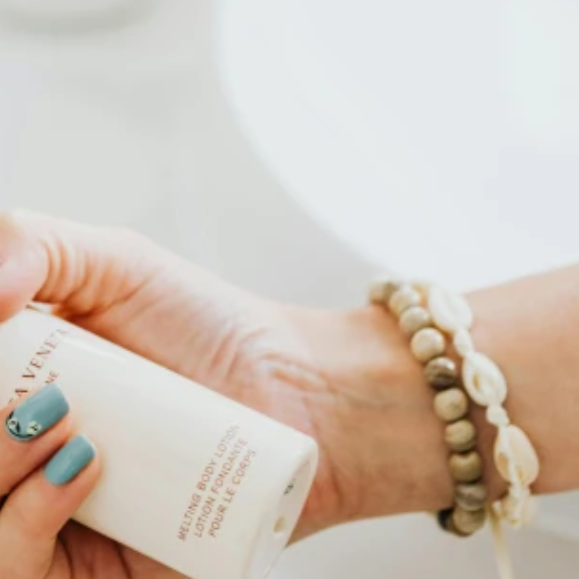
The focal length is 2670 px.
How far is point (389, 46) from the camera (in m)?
0.830
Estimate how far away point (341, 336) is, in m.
0.701
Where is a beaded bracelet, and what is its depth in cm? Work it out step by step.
Pixel: (444, 400)
Edge pixels: (404, 284), (480, 530)
Apparent size = sqrt((480 - 404)^2 + (530 - 284)^2) = 257 px
Real size ≈ 6.6 cm
Depth = focal length * real size / apparent size = 2670 * 6.6 / 257 = 68.6 cm
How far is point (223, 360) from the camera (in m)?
0.685
